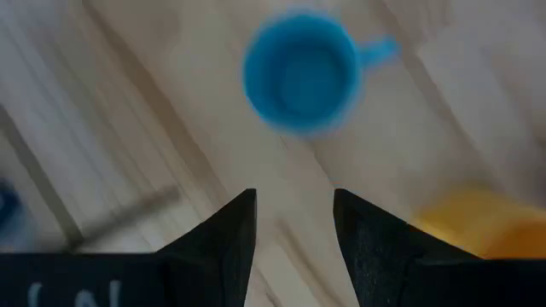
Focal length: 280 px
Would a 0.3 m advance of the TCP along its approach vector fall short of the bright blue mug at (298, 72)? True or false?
False

